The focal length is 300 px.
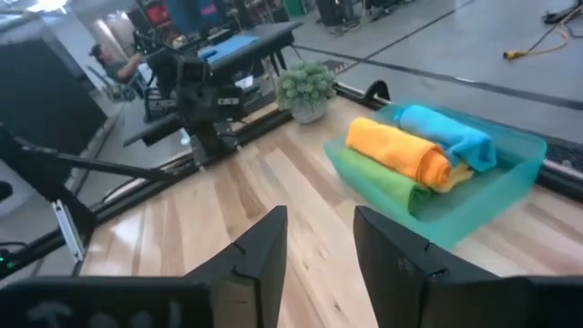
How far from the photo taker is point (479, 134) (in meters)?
0.40

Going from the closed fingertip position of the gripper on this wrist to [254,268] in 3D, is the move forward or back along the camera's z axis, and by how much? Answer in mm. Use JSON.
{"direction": "back", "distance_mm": 47}

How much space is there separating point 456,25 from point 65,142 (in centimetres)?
458.4

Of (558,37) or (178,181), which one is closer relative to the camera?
(178,181)

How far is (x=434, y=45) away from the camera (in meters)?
3.41

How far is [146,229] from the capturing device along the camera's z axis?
65.1 centimetres

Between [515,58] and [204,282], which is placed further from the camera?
[515,58]

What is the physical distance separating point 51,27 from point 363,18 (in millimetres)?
4730

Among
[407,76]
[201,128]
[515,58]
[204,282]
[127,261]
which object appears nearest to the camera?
[204,282]

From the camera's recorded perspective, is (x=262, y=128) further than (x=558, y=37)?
No

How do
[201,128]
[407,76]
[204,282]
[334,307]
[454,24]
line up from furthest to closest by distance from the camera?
[454,24], [407,76], [201,128], [334,307], [204,282]

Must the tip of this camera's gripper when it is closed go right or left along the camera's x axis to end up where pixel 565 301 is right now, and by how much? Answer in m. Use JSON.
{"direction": "right", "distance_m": 0.023}

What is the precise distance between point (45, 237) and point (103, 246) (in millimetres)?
223

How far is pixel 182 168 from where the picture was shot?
0.79m

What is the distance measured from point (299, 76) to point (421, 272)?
67.5 cm

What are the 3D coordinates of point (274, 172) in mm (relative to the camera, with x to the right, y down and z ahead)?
(-35, 16, 629)

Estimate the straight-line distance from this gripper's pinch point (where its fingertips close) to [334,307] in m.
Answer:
0.27

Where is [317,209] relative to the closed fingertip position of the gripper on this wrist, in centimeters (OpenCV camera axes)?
(3.2, 5.3, 37.7)

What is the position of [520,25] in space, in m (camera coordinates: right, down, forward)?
(2.341, -1.421, 2.992)

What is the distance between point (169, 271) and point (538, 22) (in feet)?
12.79

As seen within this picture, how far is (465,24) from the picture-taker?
360.8 cm

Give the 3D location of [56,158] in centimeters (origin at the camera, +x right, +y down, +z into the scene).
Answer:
(-52.5, -1.6, 65.4)

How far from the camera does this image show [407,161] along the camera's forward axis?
41.0 cm

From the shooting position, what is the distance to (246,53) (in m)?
1.13

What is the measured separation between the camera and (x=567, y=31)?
2.57m

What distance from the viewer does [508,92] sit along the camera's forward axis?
2170mm

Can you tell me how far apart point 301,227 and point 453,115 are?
0.942 ft
